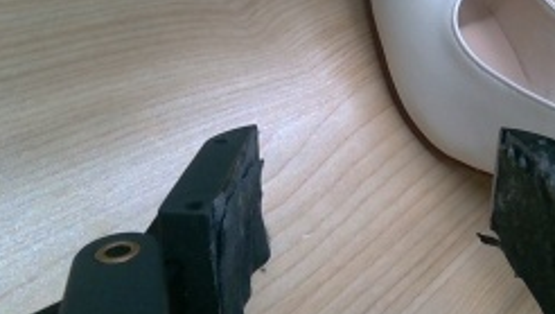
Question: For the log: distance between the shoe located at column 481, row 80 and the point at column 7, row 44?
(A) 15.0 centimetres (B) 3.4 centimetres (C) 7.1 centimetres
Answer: (A) 15.0 centimetres

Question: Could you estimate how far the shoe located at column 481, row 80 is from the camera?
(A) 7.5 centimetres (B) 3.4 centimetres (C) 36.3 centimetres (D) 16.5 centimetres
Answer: (D) 16.5 centimetres

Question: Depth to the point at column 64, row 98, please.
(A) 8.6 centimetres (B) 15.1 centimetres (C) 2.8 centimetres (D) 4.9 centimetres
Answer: (B) 15.1 centimetres

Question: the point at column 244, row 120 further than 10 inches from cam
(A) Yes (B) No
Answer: (B) No

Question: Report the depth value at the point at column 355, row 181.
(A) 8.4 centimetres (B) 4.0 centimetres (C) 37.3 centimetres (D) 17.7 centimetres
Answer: (D) 17.7 centimetres

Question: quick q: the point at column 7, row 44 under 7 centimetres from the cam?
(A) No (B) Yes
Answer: (A) No

